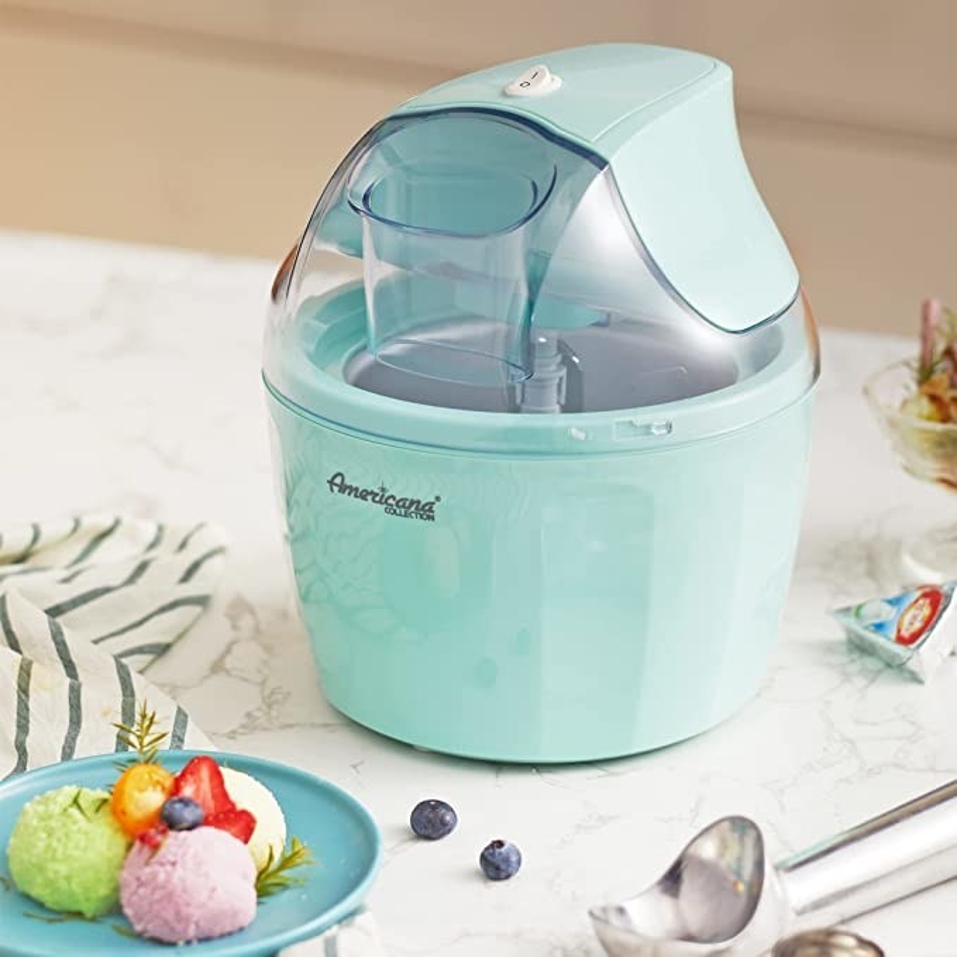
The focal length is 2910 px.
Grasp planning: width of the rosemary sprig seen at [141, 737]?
21mm
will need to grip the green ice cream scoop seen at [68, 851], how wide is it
48mm
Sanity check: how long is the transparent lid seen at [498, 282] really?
213mm
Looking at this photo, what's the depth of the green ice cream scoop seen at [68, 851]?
1077mm
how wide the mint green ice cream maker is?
220mm
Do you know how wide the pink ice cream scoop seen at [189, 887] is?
50mm
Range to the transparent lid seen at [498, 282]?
1175mm
